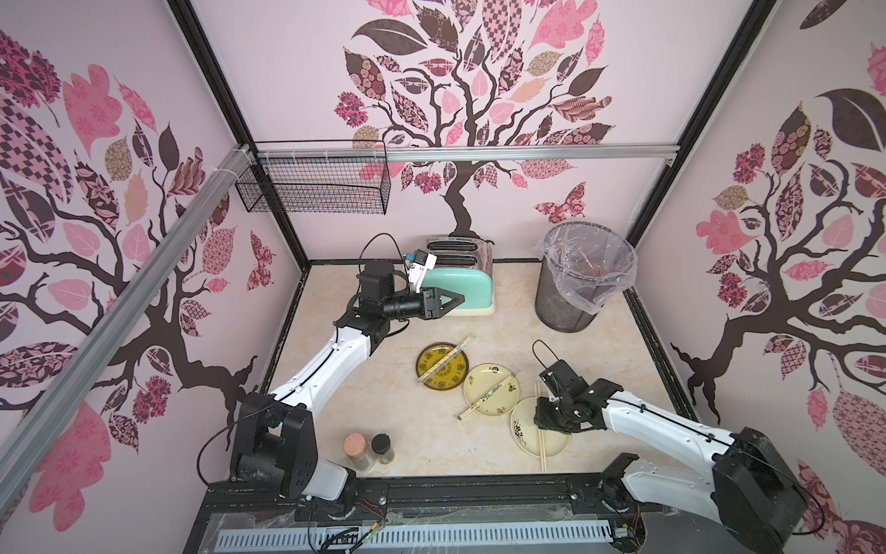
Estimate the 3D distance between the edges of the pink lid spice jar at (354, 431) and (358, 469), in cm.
10.0
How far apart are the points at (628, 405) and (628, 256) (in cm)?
45.3
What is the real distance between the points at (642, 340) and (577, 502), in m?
0.527
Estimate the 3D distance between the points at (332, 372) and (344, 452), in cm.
31.5
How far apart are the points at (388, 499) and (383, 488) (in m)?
0.025
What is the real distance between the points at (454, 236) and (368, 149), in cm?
40.4
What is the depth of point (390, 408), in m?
0.904
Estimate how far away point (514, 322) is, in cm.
106.6
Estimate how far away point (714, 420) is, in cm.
86.3
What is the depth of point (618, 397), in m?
0.594
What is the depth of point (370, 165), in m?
0.941
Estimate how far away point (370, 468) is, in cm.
80.9
